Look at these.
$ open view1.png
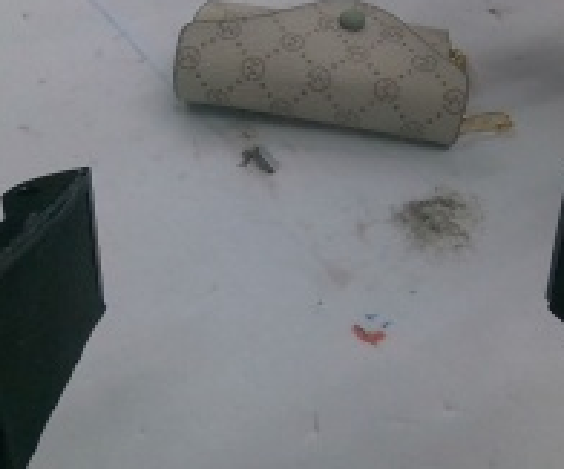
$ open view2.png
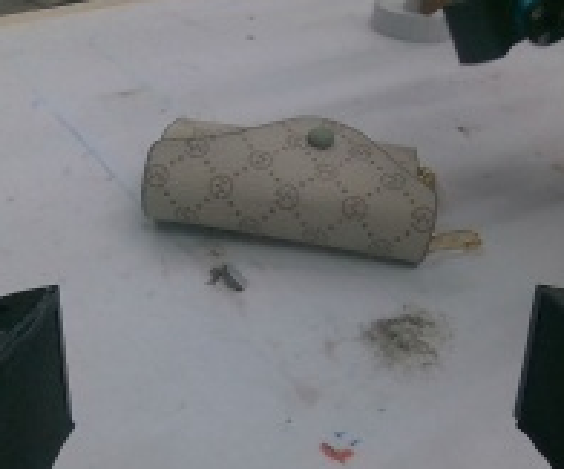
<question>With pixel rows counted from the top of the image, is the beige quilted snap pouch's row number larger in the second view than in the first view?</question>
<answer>Yes</answer>
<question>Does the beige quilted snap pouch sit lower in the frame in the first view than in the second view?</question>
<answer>No</answer>
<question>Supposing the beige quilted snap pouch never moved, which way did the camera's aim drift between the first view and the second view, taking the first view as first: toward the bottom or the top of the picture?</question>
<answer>The top</answer>
